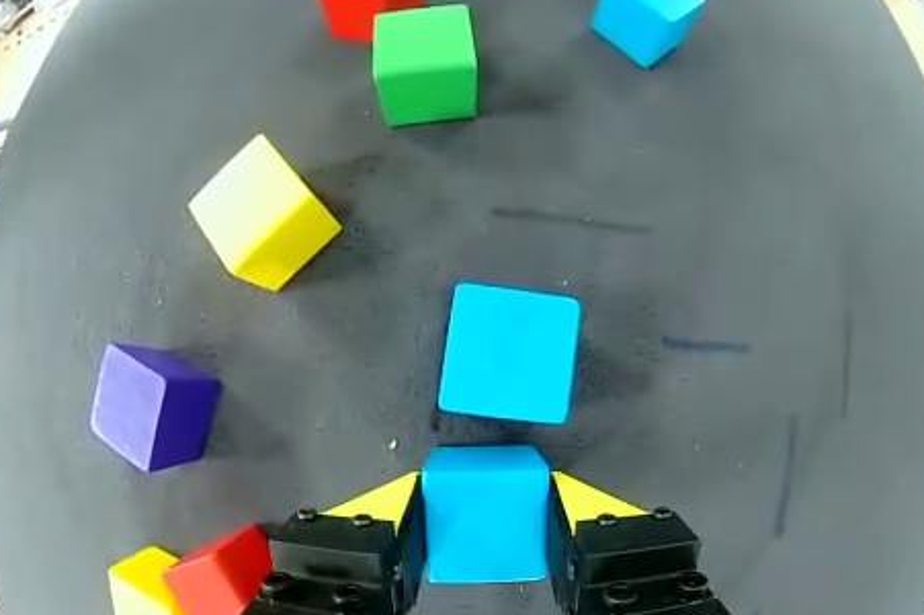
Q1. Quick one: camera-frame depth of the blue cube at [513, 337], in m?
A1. 0.098 meters.

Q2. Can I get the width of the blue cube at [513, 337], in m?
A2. 0.029 meters.

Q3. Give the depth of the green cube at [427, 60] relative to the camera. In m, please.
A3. 0.107 meters.

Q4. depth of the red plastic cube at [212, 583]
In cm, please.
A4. 8.5 centimeters.

